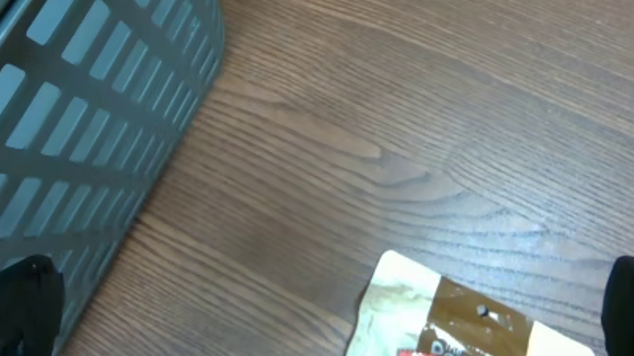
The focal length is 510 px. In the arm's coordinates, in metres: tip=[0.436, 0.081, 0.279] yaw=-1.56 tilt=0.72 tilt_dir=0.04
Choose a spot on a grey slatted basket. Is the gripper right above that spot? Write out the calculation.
Grey slatted basket: pixel (16, 105)
Going straight down, the gripper lands at: (333, 256)
Gap right in the picture ≈ -0.107 m
Gap up in the picture ≈ 0.052 m
Picture right, in the arm's axes = (cos(yaw), sin(yaw)) = (cos(-1.56), sin(-1.56)) = (0.011, -1.000)
Picture up, in the arm's axes = (-sin(yaw), cos(yaw)) = (1.000, 0.011)
Move = gap right * picture right + gap up * picture up = -0.107 * (0.011, -1.000) + 0.052 * (1.000, 0.011) = (0.051, 0.108) m
New position = tip + move = (0.436, 0.081) + (0.051, 0.108) = (0.487, 0.189) m
Length of the move = sqrt(0.051^2 + 0.108^2) = 0.119 m
Lined up (within 0.02 m)? 0.119 >= 0.02, so no
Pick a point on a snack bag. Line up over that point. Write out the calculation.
Snack bag: pixel (424, 317)
Going straight down, the gripper lands at: (333, 256)
Gap right in the picture ≈ 0.063 m
Gap up in the picture ≈ -0.040 m
Picture right, in the arm's axes = (cos(yaw), sin(yaw)) = (cos(-1.56), sin(-1.56)) = (0.011, -1.000)
Picture up, in the arm's axes = (-sin(yaw), cos(yaw)) = (1.000, 0.011)
Move = gap right * picture right + gap up * picture up = 0.063 * (0.011, -1.000) + (-0.040) * (1.000, 0.011) = (-0.039, -0.063) m
New position = tip + move = (0.436, 0.081) + (-0.039, -0.063) = (0.397, 0.018) m
Length of the move = sqrt((-0.039)^2 + (-0.063)^2) = 0.074 m
Lined up already (within 0.02 m)? 0.074 >= 0.02, so no
